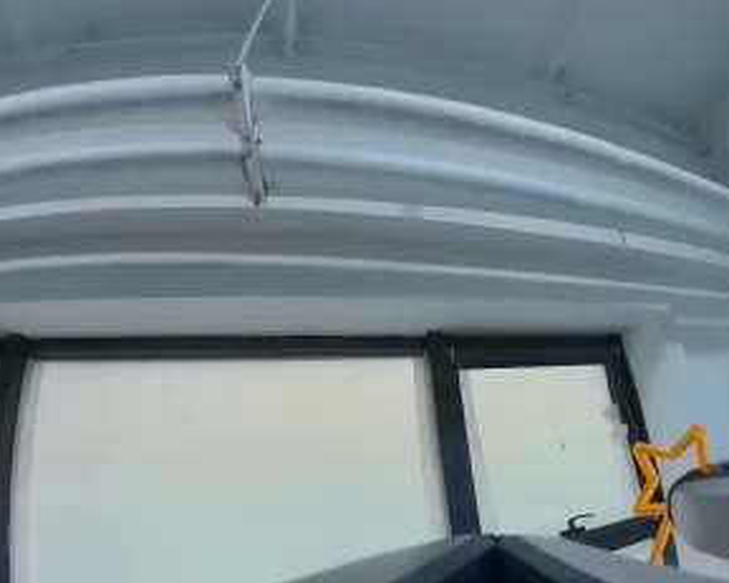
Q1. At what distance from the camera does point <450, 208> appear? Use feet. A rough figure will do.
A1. 4 feet

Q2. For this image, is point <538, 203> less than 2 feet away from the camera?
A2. no

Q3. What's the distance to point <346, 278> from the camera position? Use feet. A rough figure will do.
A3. 4 feet

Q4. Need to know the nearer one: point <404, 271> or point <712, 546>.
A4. point <712, 546>

